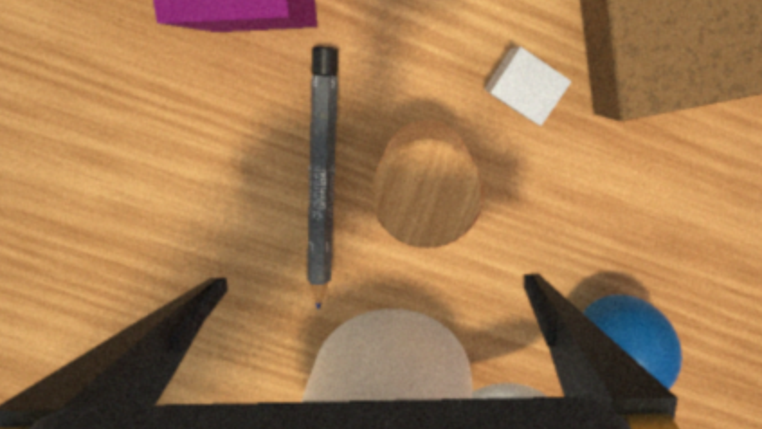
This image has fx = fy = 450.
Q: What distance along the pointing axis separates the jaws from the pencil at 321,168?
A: 5.5 cm
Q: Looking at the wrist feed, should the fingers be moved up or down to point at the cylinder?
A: up
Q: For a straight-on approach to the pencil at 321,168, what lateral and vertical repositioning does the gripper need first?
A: 2.8 cm to the left, 2.0 cm up
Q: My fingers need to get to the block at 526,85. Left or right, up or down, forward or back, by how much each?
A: 5.5 cm to the right, 5.5 cm up, 4.8 cm forward
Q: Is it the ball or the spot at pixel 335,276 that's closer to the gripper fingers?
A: the spot at pixel 335,276
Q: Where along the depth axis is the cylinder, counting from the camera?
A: 14.4 cm
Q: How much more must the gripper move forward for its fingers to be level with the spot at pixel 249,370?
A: 5.9 cm
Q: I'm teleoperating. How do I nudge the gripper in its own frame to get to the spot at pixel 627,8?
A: 8.8 cm to the right, 8.3 cm up, 4.2 cm forward
